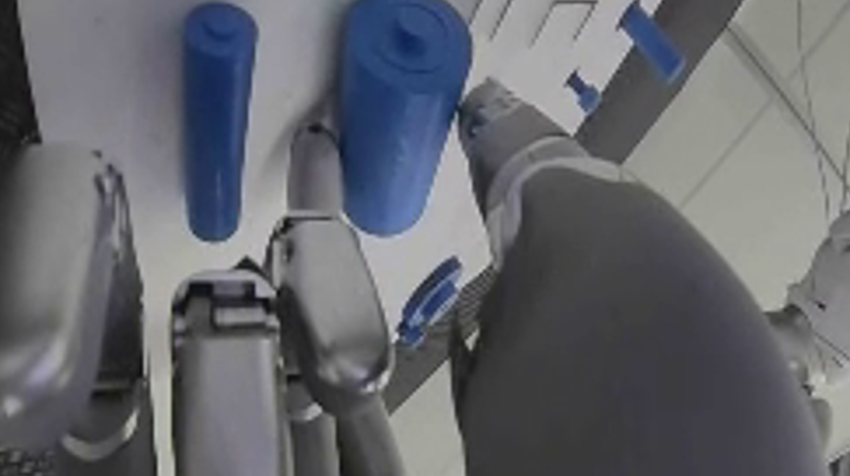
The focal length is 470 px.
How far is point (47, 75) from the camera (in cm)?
6.9
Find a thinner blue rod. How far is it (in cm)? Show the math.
Pixel: (218, 120)
Edge pixels: (220, 5), (220, 239)
Span in pixels = 239 - 5 = 234 px
Physical span ≈ 4.7 cm
Depth = focal length * physical span / span in pixels = 470 * 4.7 / 234 = 9.4 cm
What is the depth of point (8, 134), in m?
0.072
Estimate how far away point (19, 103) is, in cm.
7.0
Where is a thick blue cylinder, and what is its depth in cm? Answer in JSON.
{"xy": [397, 103], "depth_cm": 11.1}
